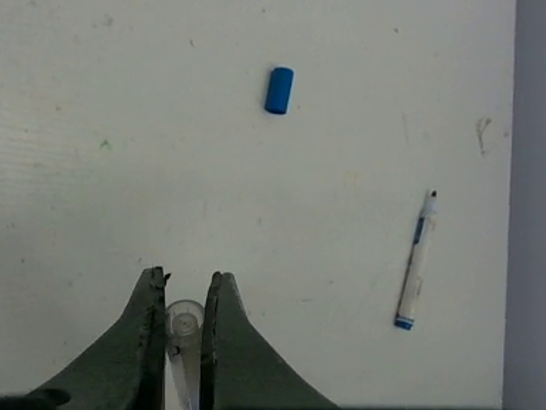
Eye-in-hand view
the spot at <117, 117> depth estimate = 0.304 metres
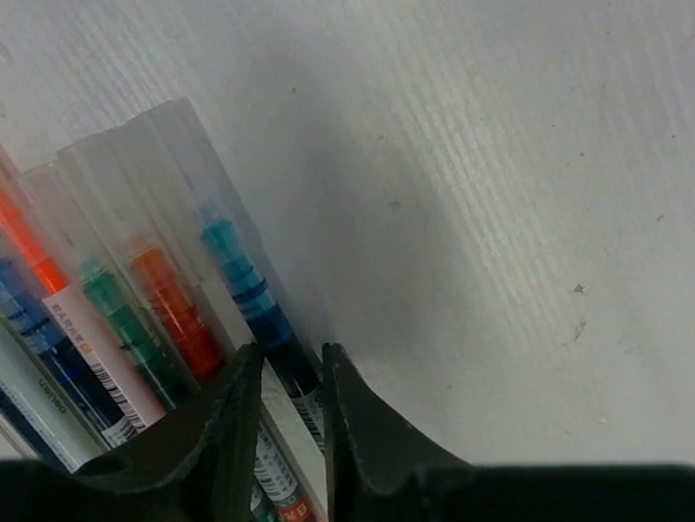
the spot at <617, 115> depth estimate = 0.130 metres
